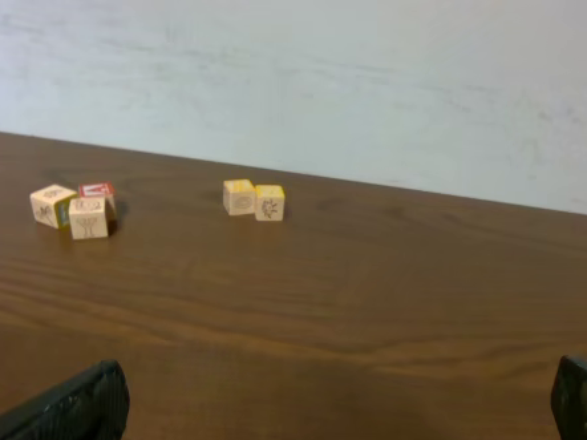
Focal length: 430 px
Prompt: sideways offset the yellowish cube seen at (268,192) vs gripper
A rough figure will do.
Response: From here, 7 centimetres to the left.

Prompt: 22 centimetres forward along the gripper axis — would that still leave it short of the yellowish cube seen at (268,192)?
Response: Yes

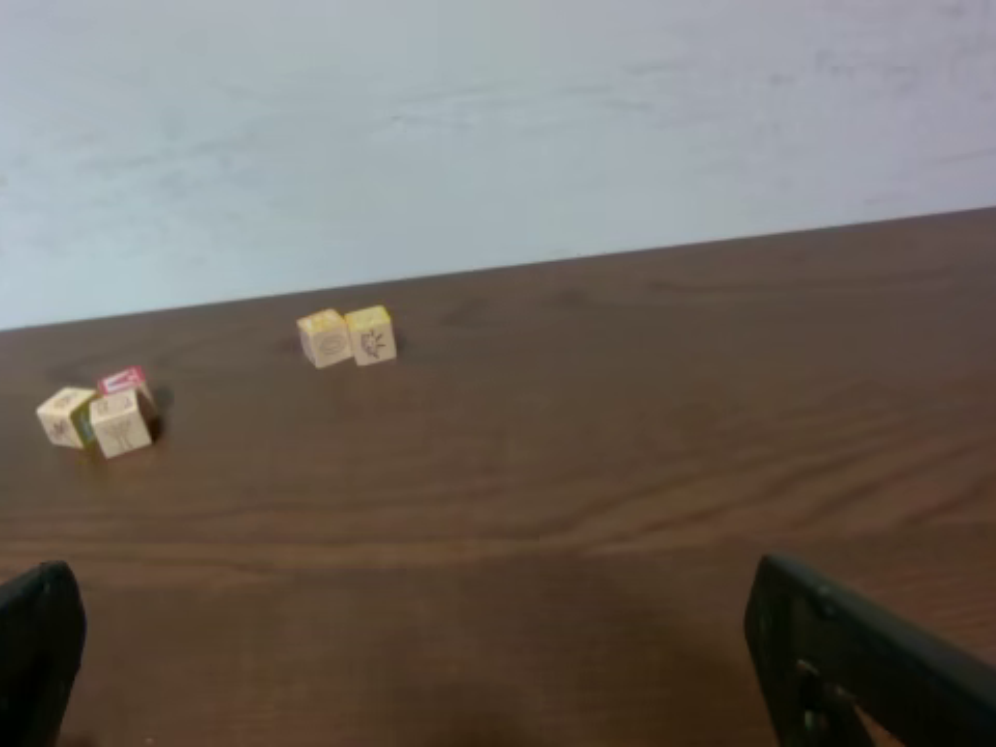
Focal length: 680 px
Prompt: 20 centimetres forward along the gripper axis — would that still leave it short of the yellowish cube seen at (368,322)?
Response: Yes

